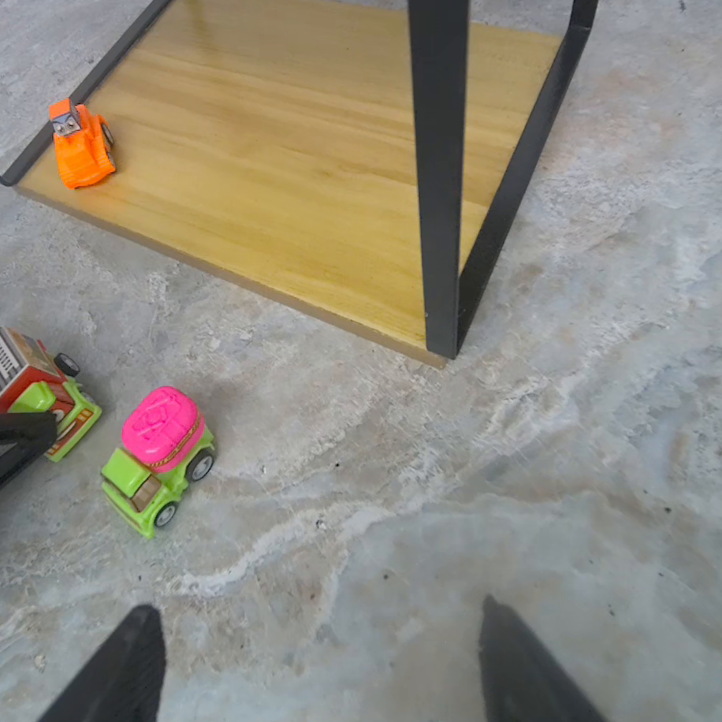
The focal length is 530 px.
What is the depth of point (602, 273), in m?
0.238
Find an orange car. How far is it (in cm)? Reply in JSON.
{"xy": [84, 139], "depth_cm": 29.8}
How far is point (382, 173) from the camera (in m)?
0.275
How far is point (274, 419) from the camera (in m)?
0.236
